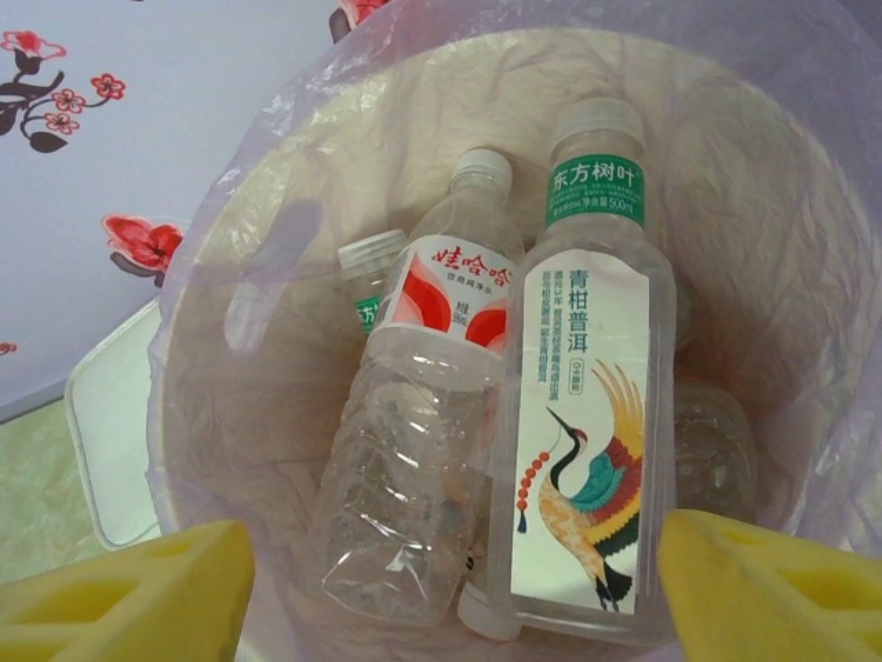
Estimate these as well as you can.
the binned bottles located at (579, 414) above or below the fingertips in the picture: Above.
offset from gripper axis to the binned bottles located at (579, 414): Right by 0.04 meters; down by 0.03 meters.
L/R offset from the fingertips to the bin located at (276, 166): Left by 0.08 meters.
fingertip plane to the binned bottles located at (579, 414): 0.08 meters.
